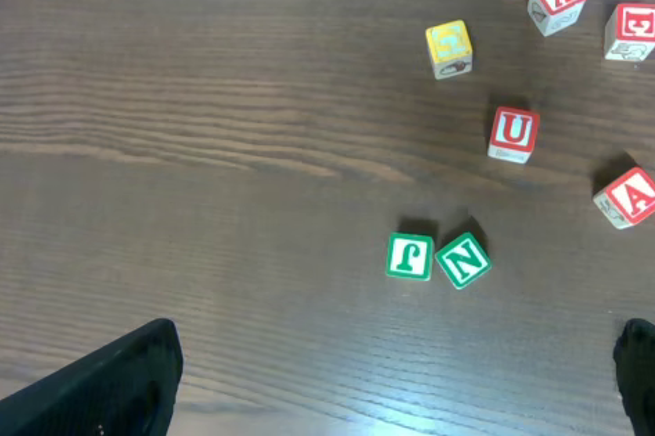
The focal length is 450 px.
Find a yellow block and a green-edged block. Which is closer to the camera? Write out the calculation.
Yellow block: pixel (450, 47), depth ~ 34.2 cm
Green-edged block: pixel (463, 258), depth ~ 30.9 cm
Comparison: 30.9 < 34.2
Closer: green-edged block
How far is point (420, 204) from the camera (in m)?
0.35
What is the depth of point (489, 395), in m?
0.32
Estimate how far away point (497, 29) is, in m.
0.37
